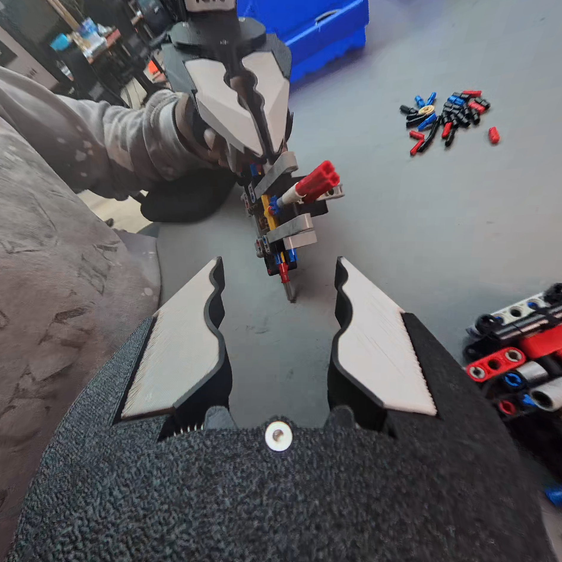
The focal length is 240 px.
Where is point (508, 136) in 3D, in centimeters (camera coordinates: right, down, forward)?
(17.6, -11.2, 18.4)

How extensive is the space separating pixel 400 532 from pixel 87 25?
5669 millimetres

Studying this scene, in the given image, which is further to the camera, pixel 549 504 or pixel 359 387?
pixel 549 504

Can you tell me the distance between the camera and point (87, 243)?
0.733ft

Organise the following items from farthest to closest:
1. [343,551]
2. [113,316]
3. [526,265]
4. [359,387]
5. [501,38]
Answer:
1. [501,38]
2. [113,316]
3. [526,265]
4. [359,387]
5. [343,551]

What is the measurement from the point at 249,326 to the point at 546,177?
23.3 cm

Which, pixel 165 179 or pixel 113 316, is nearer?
pixel 113 316

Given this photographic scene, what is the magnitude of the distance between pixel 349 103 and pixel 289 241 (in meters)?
0.269

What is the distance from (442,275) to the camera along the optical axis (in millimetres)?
156

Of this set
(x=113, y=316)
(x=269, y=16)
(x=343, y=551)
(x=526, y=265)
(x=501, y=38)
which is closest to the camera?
(x=343, y=551)

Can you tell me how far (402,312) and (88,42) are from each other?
5.260m

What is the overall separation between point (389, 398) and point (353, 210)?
183mm

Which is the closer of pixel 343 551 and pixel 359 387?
pixel 343 551

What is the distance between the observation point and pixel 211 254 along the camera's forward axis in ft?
0.904

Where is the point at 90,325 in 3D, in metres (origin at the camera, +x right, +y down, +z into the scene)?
(-0.152, 0.035, 0.192)

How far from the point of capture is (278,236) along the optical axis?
15.0 cm

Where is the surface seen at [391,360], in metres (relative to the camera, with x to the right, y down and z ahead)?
(0.034, 0.024, 0.073)

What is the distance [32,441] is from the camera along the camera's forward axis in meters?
0.158

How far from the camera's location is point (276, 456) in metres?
0.049

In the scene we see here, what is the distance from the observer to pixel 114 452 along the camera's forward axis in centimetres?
5.3

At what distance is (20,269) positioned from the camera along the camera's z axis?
0.169 m

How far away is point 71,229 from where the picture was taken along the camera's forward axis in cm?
21.5

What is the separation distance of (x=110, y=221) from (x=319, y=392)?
57.24 inches
